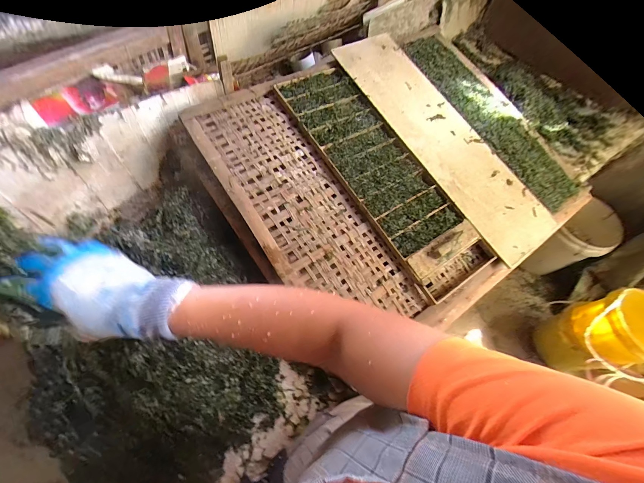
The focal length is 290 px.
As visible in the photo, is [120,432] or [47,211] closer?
[120,432]

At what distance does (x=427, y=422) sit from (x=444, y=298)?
1.707ft

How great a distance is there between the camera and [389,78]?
847 millimetres

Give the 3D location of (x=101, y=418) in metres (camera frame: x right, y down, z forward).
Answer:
(-0.377, 0.303, 0.497)

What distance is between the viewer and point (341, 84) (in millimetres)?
843

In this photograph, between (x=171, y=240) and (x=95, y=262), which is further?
(x=171, y=240)

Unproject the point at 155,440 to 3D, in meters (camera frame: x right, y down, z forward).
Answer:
(-0.292, 0.349, 0.507)

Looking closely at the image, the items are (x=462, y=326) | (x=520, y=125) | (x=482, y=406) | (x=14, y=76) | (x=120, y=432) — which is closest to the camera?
(x=482, y=406)

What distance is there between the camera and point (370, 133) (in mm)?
806

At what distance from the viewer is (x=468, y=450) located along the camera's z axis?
0.168 m

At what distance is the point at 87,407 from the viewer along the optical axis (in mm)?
496

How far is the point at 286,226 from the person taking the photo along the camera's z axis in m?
0.670

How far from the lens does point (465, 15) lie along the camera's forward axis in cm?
124.3

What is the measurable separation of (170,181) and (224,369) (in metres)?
0.576

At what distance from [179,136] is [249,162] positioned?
210 mm

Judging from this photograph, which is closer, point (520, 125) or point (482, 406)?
point (482, 406)

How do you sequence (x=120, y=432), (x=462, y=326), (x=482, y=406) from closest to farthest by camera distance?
(x=482, y=406)
(x=120, y=432)
(x=462, y=326)

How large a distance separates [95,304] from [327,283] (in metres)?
0.427

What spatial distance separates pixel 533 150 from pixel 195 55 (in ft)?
3.307

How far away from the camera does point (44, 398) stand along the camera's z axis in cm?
50.2

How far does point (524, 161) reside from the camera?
2.731 ft

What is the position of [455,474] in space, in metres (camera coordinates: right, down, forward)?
(0.076, 0.132, 0.165)

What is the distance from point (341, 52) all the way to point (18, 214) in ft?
3.113
